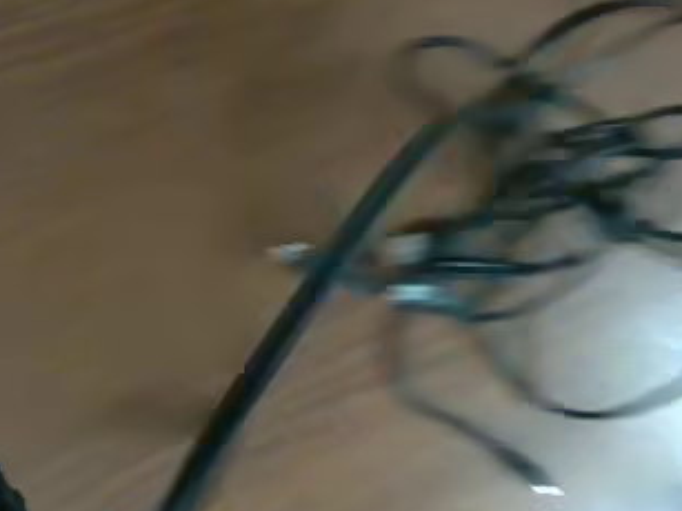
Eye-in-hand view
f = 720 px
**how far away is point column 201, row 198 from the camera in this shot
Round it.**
about 29 cm

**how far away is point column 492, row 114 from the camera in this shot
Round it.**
about 31 cm

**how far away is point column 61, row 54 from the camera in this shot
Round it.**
about 28 cm

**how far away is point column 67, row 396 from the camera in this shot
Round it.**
about 28 cm

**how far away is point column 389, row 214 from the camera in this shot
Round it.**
about 30 cm

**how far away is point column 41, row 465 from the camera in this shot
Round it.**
about 28 cm

